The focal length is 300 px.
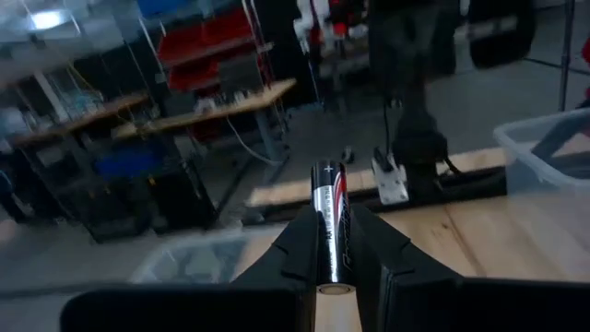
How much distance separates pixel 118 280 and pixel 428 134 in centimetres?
217.3

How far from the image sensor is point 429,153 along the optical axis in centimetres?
50.4

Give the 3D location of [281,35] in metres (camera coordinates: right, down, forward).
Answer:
(-0.157, -1.352, 3.030)

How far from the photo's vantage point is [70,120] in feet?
8.65

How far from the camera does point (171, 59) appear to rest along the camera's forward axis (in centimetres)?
293.6

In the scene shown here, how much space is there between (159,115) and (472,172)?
268.0 cm

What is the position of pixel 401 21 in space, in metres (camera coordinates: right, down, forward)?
(0.089, -0.124, 0.251)

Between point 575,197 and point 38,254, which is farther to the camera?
point 38,254

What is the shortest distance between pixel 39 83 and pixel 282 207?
4.27 meters

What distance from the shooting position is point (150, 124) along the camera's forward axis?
2.56m

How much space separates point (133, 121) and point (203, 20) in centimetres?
122.1

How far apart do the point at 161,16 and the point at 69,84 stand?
160.4cm

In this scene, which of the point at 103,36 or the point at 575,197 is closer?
the point at 575,197

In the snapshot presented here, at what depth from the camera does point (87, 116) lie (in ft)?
8.77

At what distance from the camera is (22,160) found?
2747mm

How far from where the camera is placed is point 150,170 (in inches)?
86.88

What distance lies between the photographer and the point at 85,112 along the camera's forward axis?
9.137ft

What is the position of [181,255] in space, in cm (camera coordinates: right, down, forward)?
(-15.4, 11.6, 39.4)

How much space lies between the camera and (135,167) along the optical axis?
2.62 meters

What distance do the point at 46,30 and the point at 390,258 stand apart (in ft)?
15.77

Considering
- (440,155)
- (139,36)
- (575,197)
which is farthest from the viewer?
(139,36)

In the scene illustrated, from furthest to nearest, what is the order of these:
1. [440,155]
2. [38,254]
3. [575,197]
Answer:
[38,254], [440,155], [575,197]

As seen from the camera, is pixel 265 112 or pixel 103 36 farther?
pixel 103 36
